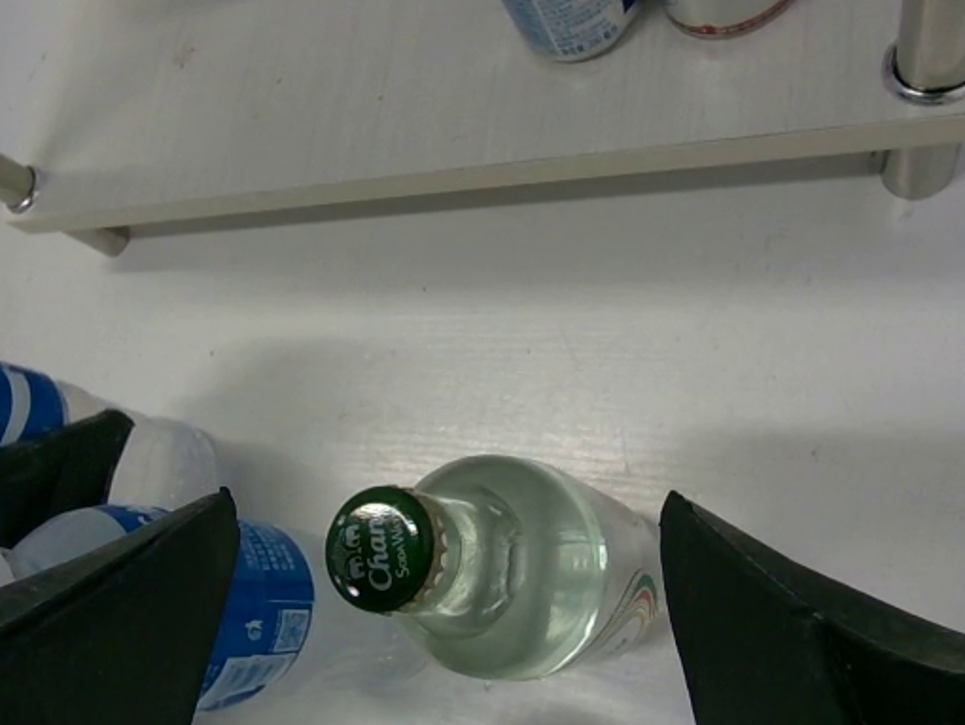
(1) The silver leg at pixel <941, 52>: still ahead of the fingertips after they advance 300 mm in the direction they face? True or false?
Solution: false
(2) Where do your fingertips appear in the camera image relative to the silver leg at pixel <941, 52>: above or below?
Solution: below
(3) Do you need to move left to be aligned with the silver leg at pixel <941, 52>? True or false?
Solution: false
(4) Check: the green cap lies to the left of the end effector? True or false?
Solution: true
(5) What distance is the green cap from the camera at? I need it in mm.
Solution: 157 mm
